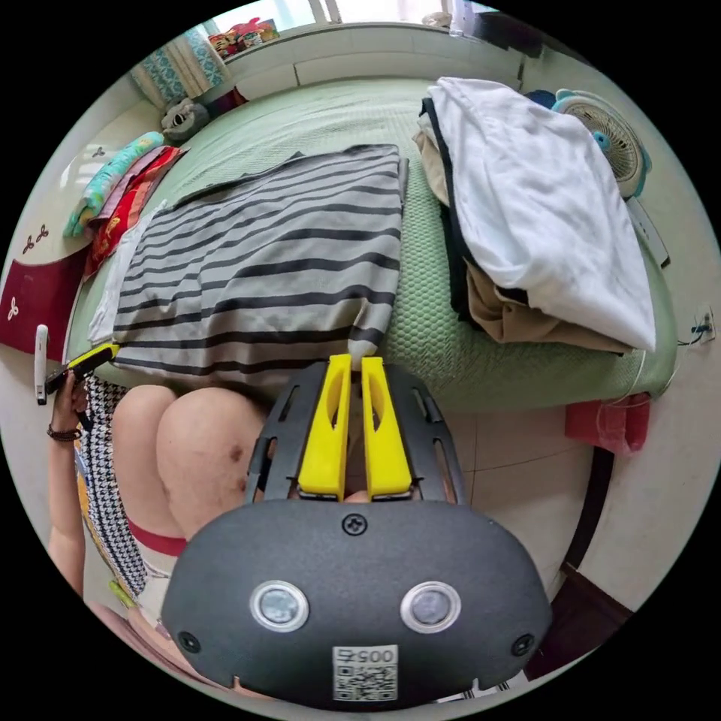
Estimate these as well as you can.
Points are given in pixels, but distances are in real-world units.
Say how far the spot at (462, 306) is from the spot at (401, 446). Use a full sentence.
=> distance from the spot at (462, 306) to the spot at (401, 446) is roughly 15.3 cm
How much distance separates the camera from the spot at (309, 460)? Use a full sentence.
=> The range from the camera to the spot at (309, 460) is 6.6 cm.
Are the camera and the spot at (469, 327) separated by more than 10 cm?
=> yep
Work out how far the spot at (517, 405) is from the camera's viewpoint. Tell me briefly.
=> The depth of the spot at (517, 405) is 24.8 cm.
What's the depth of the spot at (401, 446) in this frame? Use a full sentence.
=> Looking through the camera, the spot at (401, 446) is about 7.2 cm away.
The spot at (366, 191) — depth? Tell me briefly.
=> The depth of the spot at (366, 191) is 21.3 cm.
